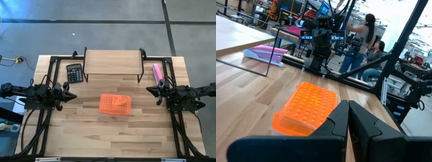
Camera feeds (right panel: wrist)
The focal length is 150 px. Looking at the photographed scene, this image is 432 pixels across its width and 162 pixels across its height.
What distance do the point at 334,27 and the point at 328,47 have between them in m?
0.11

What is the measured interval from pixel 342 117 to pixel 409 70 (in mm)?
849

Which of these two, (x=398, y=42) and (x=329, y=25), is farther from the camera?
(x=398, y=42)

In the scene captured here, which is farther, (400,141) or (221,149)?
(221,149)

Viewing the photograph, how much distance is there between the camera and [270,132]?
322 millimetres

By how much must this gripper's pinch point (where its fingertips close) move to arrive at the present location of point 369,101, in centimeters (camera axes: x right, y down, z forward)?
(19.7, 7.8, 57.2)

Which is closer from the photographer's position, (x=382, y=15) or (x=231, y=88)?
(x=231, y=88)

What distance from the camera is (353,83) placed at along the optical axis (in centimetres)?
79.2

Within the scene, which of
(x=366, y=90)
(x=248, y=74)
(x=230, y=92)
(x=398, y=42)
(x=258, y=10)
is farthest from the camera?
(x=258, y=10)

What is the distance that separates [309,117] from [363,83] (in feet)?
1.99

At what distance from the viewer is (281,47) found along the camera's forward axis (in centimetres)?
206.2

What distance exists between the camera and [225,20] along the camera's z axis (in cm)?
46.8

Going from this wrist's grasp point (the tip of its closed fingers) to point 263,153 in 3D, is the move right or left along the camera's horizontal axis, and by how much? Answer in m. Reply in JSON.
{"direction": "left", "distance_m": 0.035}

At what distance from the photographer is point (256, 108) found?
380 mm

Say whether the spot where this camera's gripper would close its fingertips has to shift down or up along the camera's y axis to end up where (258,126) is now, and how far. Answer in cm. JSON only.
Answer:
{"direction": "down", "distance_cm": 7.9}

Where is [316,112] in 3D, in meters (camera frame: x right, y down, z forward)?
(-0.015, 0.070, 0.325)

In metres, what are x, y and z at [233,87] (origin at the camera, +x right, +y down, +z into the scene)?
(-0.253, 0.017, 0.431)

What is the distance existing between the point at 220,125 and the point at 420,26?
4.91 metres

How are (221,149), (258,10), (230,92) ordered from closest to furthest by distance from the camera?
1. (221,149)
2. (230,92)
3. (258,10)

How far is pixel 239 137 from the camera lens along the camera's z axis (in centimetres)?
28.9

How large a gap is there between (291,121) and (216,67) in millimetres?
377

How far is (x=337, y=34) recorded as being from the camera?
0.61 meters

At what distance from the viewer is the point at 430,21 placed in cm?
375.8

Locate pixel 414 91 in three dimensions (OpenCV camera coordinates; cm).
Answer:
(53.2, 5.9, 80.9)

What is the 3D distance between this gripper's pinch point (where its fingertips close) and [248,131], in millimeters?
276

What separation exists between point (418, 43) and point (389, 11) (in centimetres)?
127.2

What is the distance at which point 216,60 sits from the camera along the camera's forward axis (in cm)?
54.8
